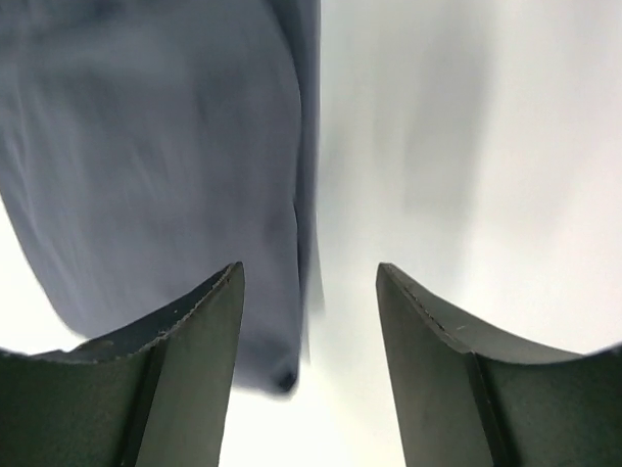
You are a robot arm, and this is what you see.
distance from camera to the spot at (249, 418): 27.5 cm
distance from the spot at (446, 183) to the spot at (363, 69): 6.3 cm
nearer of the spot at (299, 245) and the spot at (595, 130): the spot at (595, 130)
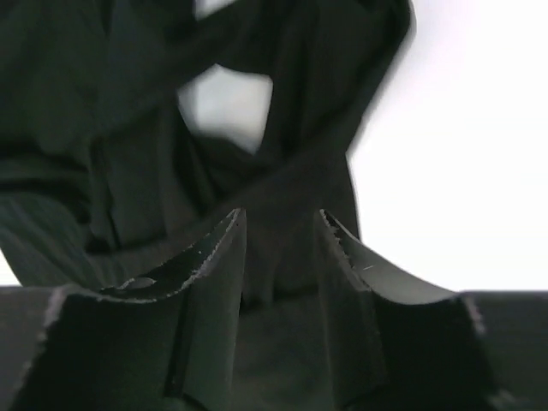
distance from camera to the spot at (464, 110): 19.9 cm
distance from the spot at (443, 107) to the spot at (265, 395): 25.9 cm
